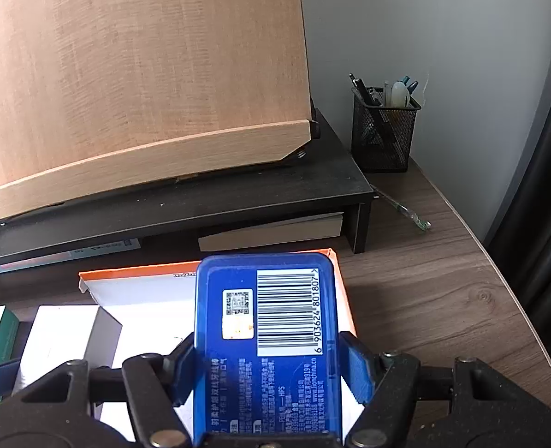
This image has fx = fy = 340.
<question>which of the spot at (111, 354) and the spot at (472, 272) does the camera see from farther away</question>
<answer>spot at (472, 272)</answer>
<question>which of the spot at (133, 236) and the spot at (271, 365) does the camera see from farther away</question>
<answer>spot at (133, 236)</answer>
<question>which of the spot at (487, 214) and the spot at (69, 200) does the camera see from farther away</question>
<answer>spot at (487, 214)</answer>
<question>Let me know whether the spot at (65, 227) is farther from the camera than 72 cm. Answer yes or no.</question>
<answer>No.</answer>
